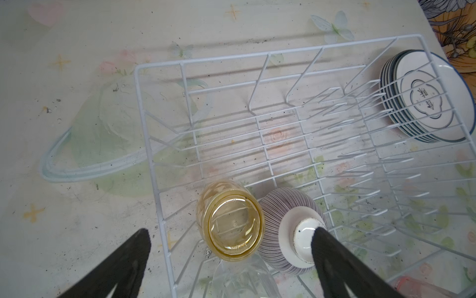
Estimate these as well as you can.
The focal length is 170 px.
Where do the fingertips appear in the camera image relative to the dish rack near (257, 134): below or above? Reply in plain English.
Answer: In the camera image, the fingertips are below the dish rack near (257, 134).
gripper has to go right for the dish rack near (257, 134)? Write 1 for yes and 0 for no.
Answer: 1
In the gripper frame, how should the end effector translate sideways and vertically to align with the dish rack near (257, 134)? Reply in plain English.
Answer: You'd move 2.0 inches to the right and 1.5 inches down.
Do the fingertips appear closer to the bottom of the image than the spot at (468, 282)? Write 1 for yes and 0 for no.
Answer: 0.
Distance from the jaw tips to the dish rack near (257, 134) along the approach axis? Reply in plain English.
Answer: Approx. 8.8 inches.
